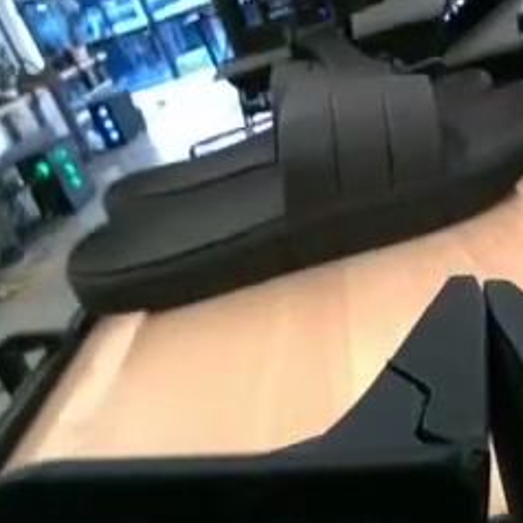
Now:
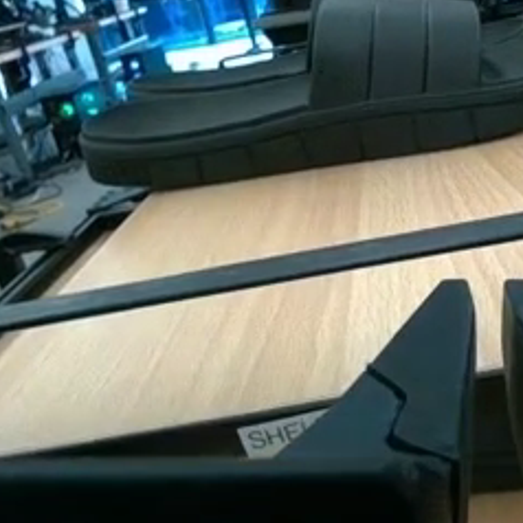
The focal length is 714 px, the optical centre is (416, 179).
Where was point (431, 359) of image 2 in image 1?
on the gripper
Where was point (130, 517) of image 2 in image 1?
on the gripper
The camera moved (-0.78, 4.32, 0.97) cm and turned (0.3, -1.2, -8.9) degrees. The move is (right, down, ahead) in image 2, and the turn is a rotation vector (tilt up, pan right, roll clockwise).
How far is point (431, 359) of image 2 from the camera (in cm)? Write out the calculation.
Same point in image 1: it moves with the camera, so can't triangulate
Estimated depth ≈ 7.7 cm
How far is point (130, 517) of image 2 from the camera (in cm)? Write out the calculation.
Same point in image 1: it moves with the camera, so can't triangulate
Estimated depth ≈ 3.5 cm
